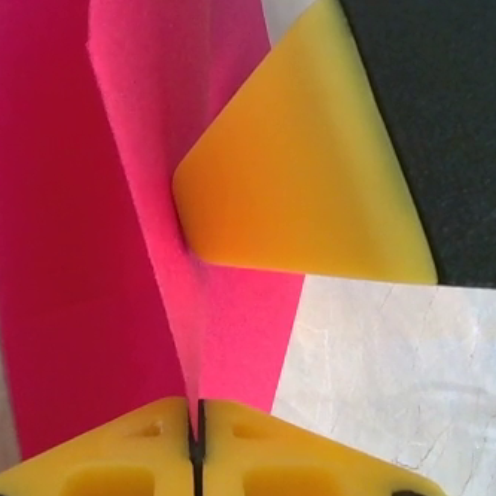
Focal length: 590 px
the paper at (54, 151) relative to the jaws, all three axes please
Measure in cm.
2.5 cm to the left, 3.6 cm up and 2.9 cm forward.

